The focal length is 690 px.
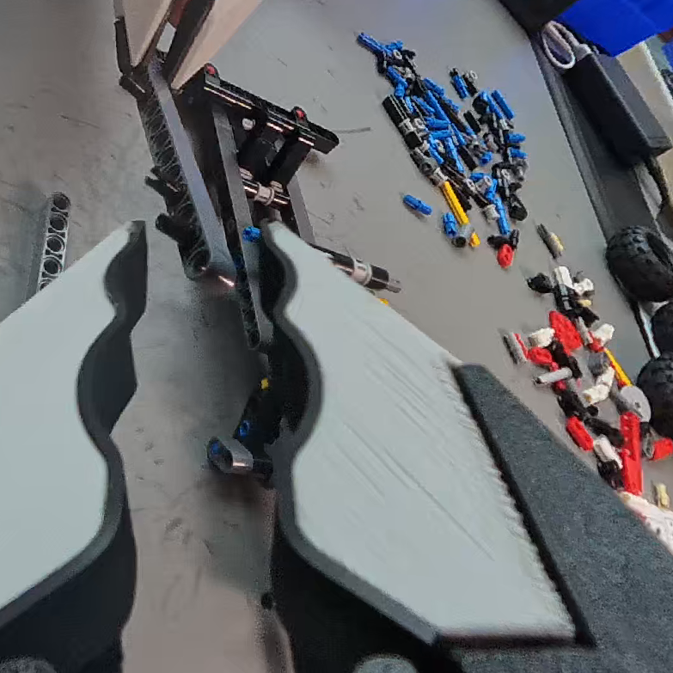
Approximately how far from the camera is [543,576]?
75 millimetres

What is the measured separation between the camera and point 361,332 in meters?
0.105

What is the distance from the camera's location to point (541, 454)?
0.089 meters

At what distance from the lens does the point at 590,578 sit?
75 millimetres

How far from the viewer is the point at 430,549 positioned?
0.075 meters

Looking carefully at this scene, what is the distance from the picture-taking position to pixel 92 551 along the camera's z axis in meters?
0.068

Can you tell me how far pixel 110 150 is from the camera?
0.773 ft

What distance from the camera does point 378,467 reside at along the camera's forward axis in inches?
3.29

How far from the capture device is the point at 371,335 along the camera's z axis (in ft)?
0.343
